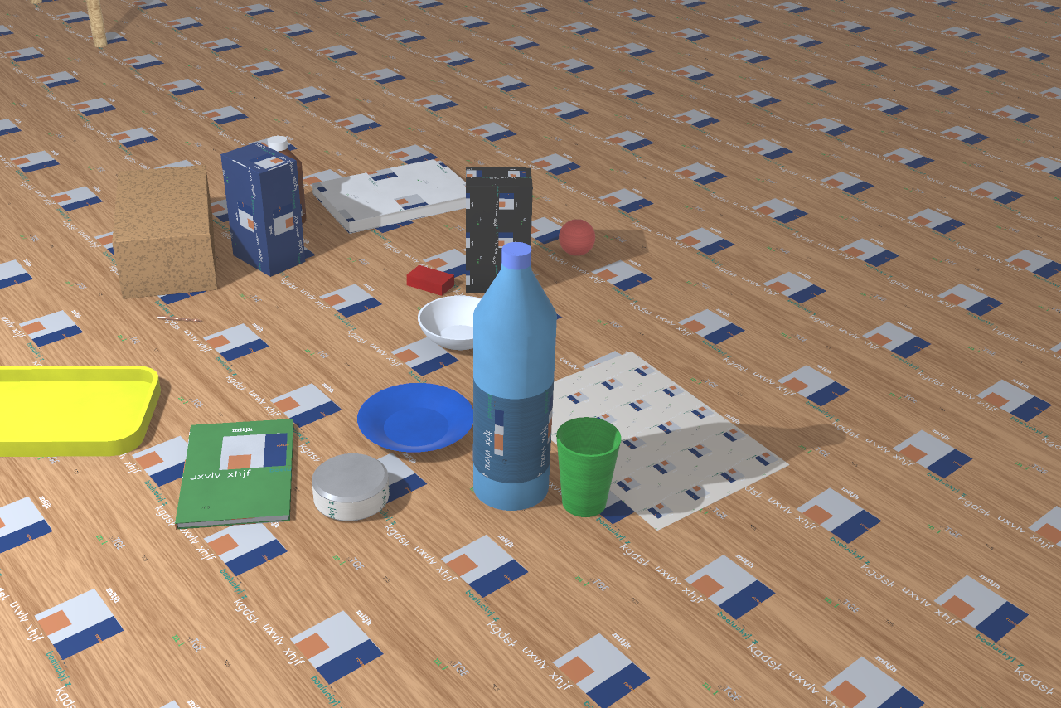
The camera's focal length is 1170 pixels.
Input: distance from camera to the ball at x=577, y=237 in meters?
Output: 1.79 m
Input: How far back from the lens is the point at x=626, y=413 in meters?
Output: 1.49 m
Input: how much behind the point at x=506, y=248 is the box at x=495, y=220
In meters, please.
Output: 0.47 m
